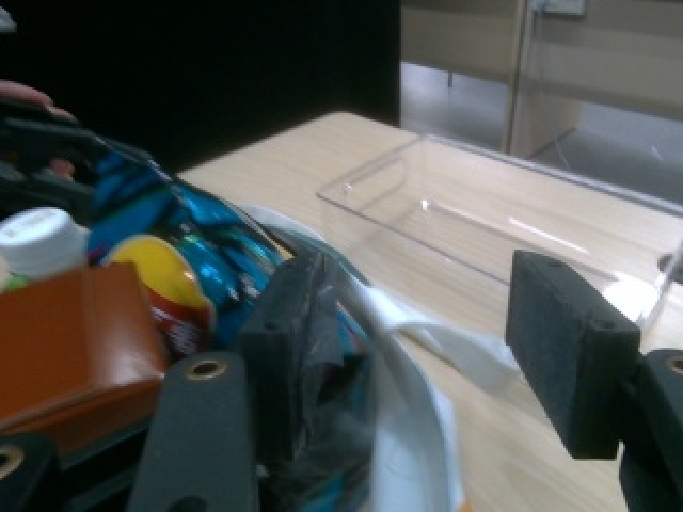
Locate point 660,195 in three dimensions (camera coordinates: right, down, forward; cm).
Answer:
(117.1, -22.4, 160.9)

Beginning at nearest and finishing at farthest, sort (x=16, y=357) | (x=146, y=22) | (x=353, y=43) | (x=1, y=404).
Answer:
(x=1, y=404) → (x=16, y=357) → (x=146, y=22) → (x=353, y=43)

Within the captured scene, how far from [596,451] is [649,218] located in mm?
468

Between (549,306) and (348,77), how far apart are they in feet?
5.37

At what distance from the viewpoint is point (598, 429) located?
7.1cm

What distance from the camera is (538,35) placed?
1.52 meters

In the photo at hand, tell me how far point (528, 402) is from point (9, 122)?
37.6 centimetres

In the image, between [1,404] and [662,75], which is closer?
[1,404]

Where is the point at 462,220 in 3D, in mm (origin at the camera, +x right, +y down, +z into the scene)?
(126, -37, 476)

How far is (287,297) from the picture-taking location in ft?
0.27

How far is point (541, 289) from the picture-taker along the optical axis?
0.269 ft

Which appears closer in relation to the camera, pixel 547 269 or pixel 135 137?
pixel 547 269

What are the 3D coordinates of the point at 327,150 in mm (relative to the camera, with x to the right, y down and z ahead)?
(-18, -145, 643)

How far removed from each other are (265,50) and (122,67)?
0.42 metres

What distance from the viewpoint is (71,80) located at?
45.92 inches

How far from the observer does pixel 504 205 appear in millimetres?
490

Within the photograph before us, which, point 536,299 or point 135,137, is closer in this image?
point 536,299

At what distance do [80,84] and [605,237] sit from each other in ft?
4.04

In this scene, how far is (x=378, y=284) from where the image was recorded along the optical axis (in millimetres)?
410

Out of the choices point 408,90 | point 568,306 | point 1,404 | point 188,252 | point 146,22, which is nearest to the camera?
point 568,306

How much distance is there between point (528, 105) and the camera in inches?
66.93

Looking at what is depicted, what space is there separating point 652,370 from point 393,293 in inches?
13.23

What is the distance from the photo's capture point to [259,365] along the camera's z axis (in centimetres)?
7.1
